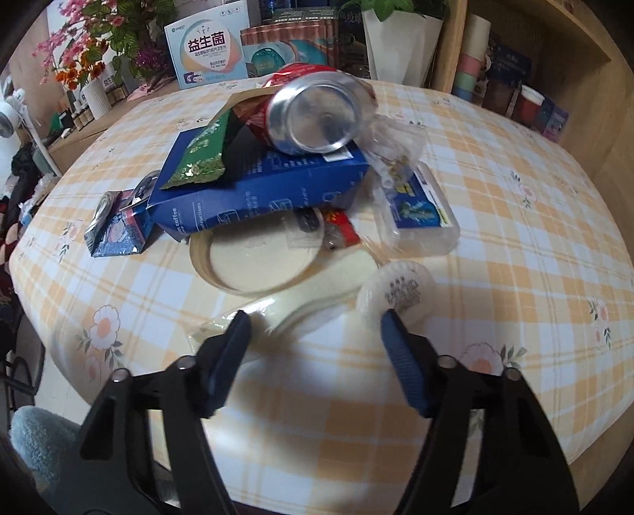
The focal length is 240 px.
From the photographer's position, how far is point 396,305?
0.125 meters

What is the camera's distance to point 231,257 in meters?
0.163

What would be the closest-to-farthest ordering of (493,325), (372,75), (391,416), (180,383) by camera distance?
(180,383) → (391,416) → (493,325) → (372,75)

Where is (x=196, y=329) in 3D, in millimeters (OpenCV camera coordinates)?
(-71, 44, 126)

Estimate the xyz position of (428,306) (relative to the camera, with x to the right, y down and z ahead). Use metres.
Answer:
(0.065, 0.031, 0.131)

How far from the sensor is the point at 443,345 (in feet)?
0.415

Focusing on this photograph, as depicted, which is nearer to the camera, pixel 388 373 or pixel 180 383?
pixel 180 383

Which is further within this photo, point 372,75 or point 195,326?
point 372,75

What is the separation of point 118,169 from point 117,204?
122 millimetres

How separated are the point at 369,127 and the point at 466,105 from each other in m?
0.386

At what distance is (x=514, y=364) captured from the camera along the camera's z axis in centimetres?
11.2

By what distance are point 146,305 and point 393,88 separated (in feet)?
1.583

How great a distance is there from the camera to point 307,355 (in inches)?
5.02

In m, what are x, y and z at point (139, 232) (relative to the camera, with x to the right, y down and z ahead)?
(-0.145, -0.018, 0.160)

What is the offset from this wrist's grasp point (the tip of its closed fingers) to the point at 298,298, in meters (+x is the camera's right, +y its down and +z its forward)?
(-0.012, -0.013, 0.001)

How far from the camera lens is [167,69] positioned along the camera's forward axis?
0.597 metres

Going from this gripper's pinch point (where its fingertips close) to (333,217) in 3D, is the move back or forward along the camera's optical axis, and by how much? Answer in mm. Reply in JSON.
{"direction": "forward", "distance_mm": 36}

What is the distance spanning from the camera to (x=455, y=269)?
154mm

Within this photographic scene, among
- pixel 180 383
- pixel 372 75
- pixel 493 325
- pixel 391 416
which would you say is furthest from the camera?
pixel 372 75

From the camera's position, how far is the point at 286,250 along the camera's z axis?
165 mm

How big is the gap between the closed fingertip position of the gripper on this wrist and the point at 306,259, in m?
0.044

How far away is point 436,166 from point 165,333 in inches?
10.96

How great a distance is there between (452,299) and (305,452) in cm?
12.9

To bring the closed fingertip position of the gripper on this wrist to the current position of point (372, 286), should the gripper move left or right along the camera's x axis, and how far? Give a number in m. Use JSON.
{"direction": "right", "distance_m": 0.029}

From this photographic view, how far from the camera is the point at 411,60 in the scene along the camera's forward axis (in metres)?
0.350

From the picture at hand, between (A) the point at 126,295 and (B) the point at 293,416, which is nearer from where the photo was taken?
(B) the point at 293,416

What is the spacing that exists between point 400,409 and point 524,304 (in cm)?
12.6
